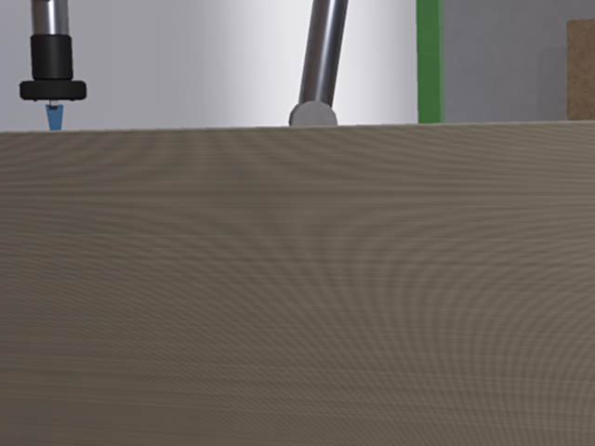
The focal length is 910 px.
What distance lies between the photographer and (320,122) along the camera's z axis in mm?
1162

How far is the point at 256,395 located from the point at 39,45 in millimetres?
703

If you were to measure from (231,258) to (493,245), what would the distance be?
0.160 metres

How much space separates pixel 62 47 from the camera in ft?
3.727

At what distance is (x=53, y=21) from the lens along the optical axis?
112.8 centimetres

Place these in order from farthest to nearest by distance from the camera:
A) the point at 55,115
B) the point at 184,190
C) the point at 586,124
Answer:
1. the point at 55,115
2. the point at 184,190
3. the point at 586,124

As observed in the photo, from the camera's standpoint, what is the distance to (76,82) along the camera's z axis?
1.141 m

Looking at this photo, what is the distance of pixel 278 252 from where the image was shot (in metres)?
0.558

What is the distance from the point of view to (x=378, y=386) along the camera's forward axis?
55.5 cm

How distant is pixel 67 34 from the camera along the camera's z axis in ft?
3.757

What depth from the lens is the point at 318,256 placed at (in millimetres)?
552

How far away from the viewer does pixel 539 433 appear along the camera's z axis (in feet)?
1.749

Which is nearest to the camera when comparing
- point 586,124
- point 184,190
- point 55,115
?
point 586,124

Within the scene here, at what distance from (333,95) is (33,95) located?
37.2 cm

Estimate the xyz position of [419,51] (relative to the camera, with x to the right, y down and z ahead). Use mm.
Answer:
(302, -424, 2250)

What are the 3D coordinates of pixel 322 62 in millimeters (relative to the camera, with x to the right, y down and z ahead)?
(31, -204, 1160)

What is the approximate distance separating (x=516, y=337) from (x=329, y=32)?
27.73 inches

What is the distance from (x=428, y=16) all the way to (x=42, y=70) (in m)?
1.308

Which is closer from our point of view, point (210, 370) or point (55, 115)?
point (210, 370)

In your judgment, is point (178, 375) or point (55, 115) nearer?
point (178, 375)

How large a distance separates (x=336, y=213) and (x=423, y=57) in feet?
5.830

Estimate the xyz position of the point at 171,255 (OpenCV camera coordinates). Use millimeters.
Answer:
(-79, 21, 578)
